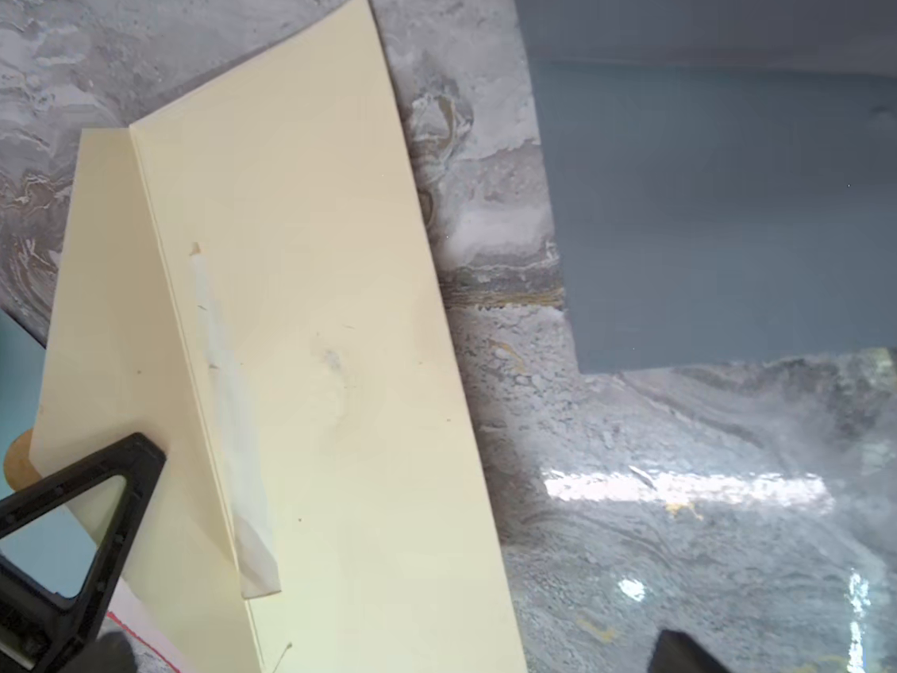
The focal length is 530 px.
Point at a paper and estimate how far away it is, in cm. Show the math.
Location: (262, 175)
Endpoints: (34, 433), (448, 336)
Size in pixels = sqrt((448 - 34)**2 + (433 - 336)**2) = 425 px
Real size ~ 15.3 cm
Depth = focal length * real size / size in pixels = 530 * 15.3 / 425 = 19.1 cm
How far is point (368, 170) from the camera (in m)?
0.187
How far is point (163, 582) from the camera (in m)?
0.208
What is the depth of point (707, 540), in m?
0.179
